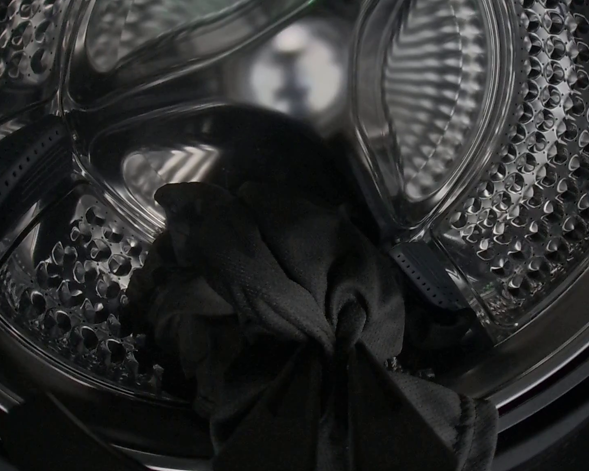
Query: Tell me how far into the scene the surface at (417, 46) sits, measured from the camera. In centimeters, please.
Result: It's roughly 12.8 cm from the lens.
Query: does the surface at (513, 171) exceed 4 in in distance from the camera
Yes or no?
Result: Yes
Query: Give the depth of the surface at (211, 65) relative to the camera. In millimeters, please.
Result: Estimated at 128 mm.
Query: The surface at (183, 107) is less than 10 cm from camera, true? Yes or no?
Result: No
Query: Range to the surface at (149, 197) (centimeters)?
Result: I'd estimate 22.6 cm.
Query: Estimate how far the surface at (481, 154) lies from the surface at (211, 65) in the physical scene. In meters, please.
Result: approx 0.318 m
